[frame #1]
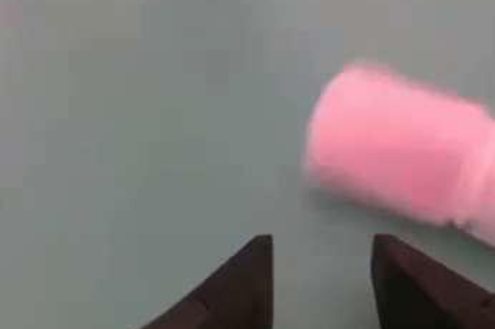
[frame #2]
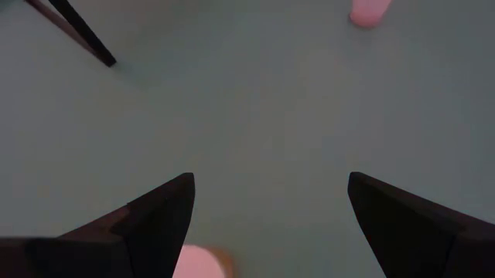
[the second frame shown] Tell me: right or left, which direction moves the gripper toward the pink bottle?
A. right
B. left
A.
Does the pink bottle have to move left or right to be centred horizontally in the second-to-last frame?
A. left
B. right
A.
